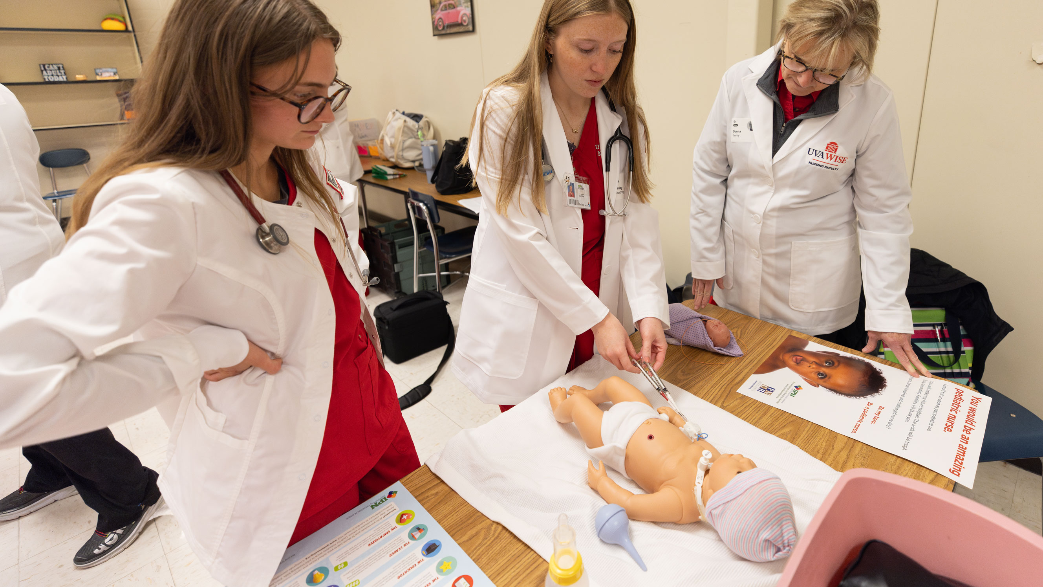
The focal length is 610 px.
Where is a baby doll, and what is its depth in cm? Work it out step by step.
Position in the image: (675, 472)
Edges: (550, 392), (793, 543)
Size in the image = √((793 - 550)² + (543 - 392)²) = 286 px
True size ≈ 41.7 cm
Distance = focal length · true size / size in the image = 610 · 41.7 / 286 = 88.9 cm
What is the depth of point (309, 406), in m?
0.888
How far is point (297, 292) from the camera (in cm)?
87.2
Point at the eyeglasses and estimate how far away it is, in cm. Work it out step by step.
Position in the image: (313, 102)
Edges: (251, 85), (346, 98)
Size in the image = √((346 - 251)² + (98 - 85)²) = 96 px
True size ≈ 13.0 cm
Distance = focal length · true size / size in the image = 610 · 13.0 / 96 = 82.6 cm
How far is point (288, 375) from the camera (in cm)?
86.6
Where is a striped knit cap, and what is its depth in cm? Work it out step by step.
Position in the image: (754, 516)
Edges: (731, 481), (782, 557)
Size in the image = √((782 - 731)² + (557 - 481)²) = 92 px
True size ≈ 12.0 cm
Distance = focal length · true size / size in the image = 610 · 12.0 / 92 = 79.6 cm
